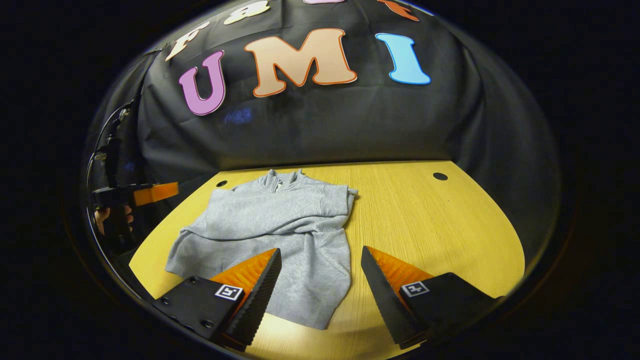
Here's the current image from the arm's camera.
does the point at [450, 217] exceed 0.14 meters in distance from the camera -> Yes.
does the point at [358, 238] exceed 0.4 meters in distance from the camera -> No.
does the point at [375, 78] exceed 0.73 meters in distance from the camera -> No.
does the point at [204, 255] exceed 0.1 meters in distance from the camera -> Yes.
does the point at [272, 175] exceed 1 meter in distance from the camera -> No.
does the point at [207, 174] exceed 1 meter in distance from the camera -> No.
